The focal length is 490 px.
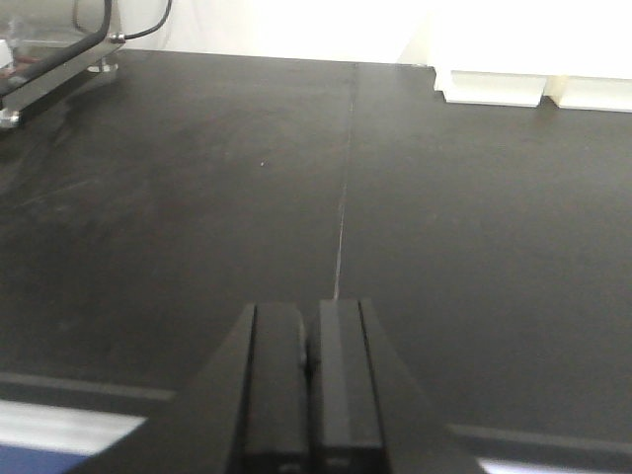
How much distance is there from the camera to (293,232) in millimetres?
422

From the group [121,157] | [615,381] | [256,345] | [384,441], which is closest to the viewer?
[384,441]

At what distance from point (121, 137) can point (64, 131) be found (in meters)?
0.072

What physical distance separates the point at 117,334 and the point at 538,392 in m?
0.264

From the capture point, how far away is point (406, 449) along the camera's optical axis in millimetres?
67

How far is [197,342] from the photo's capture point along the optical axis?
1.037 ft

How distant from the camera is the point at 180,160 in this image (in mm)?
534

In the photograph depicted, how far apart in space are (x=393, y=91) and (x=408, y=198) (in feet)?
1.090

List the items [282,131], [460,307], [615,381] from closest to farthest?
[615,381]
[460,307]
[282,131]

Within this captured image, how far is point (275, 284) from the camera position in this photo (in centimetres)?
36.4

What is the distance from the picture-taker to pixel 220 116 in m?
0.651

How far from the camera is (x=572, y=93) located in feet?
2.244

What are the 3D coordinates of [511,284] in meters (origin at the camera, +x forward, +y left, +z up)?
(0.371, -0.155, -0.053)

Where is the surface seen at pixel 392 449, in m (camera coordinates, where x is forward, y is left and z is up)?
(0.067, -0.012, -0.032)

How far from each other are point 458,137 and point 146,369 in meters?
0.462

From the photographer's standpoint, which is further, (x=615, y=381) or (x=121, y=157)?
(x=121, y=157)

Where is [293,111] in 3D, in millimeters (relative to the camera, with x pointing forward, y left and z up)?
(671, 17, 143)

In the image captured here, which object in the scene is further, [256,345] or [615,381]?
[615,381]

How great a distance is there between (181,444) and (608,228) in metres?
0.482

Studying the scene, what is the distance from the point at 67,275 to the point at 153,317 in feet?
0.285

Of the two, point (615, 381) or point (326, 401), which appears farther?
point (615, 381)

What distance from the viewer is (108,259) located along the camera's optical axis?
1.264 ft

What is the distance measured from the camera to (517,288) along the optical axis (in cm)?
36.8
